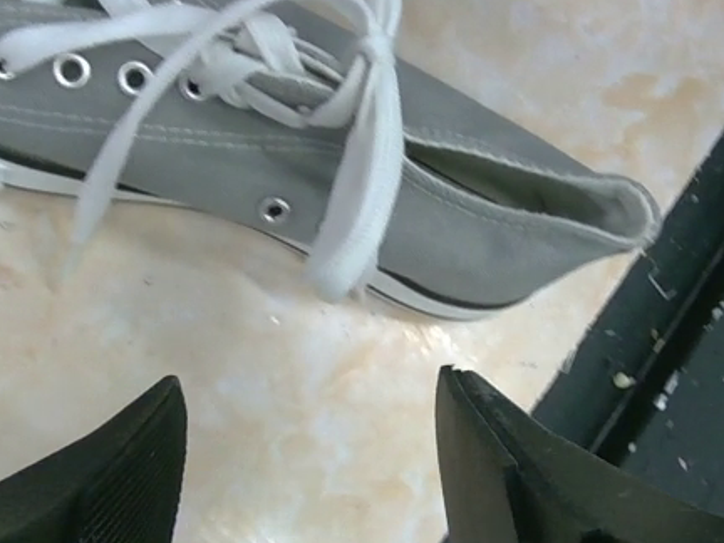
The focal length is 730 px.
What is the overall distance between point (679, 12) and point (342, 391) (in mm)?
218

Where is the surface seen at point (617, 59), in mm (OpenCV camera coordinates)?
(103, -86, 303)

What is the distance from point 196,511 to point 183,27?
144mm

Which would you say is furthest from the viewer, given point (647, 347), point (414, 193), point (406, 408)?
point (647, 347)

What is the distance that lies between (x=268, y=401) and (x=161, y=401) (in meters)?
0.117

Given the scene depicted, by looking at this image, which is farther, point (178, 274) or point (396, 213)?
point (178, 274)

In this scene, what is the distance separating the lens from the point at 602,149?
0.295 m

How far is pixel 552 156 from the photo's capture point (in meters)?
0.215

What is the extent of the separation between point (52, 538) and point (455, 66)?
0.791 ft

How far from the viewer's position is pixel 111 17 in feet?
0.570

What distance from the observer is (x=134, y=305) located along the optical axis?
225mm

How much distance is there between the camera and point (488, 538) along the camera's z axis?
0.107 m

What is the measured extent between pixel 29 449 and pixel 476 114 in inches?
6.53

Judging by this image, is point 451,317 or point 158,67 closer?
point 158,67

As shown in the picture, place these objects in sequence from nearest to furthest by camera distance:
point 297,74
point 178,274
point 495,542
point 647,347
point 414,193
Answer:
1. point 495,542
2. point 297,74
3. point 414,193
4. point 178,274
5. point 647,347

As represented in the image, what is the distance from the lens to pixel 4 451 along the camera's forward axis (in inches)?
8.13

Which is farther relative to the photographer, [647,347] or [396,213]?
[647,347]

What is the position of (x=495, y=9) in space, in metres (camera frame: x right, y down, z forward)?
(0.051, -0.101, 0.285)

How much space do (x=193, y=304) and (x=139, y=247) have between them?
25 millimetres

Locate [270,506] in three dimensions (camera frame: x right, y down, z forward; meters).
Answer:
(-0.030, 0.077, 0.232)

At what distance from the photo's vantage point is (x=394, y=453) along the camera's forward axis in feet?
0.817

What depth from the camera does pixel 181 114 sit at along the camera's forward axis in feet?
0.607

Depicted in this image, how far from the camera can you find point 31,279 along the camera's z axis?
0.705 ft
